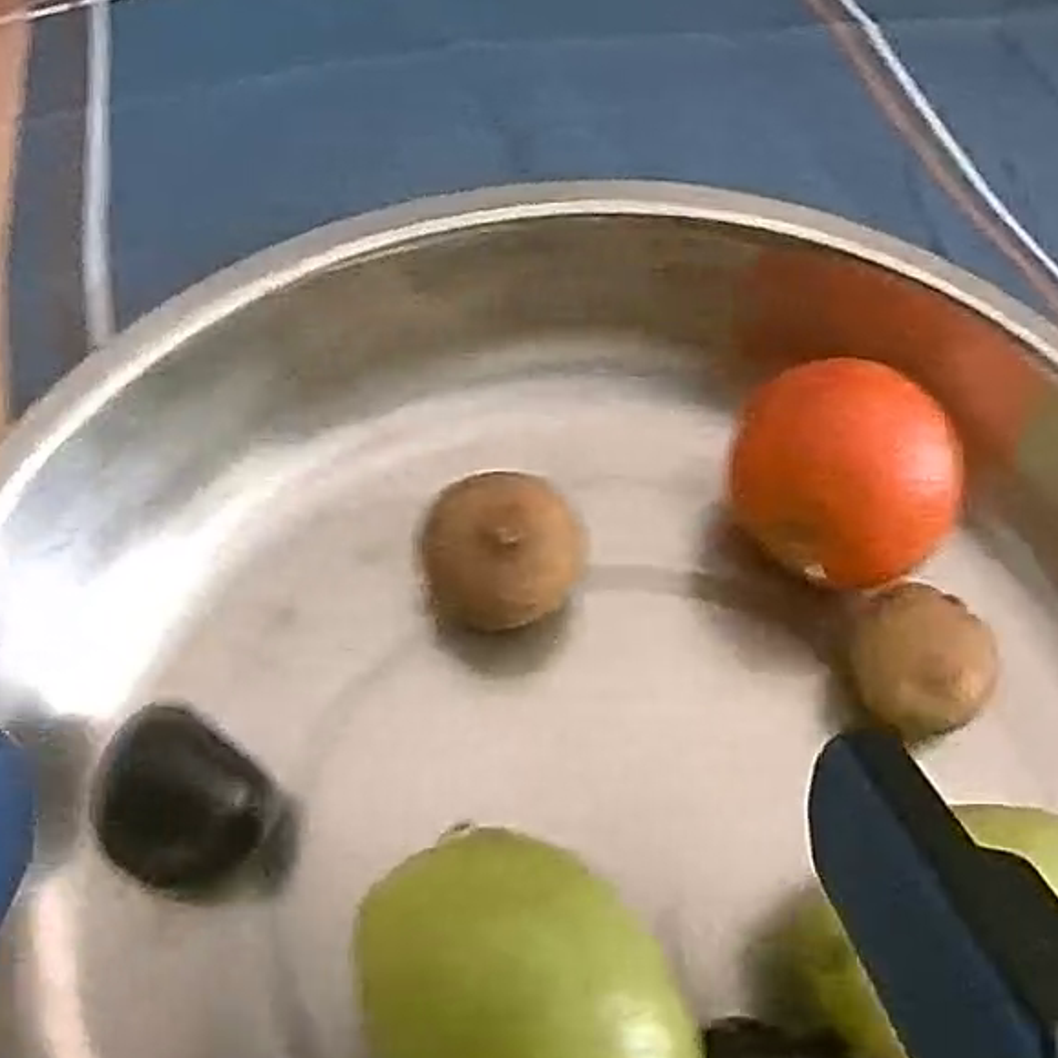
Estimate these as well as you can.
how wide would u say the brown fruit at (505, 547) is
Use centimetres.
2.5

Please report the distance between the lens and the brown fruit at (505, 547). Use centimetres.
16.6

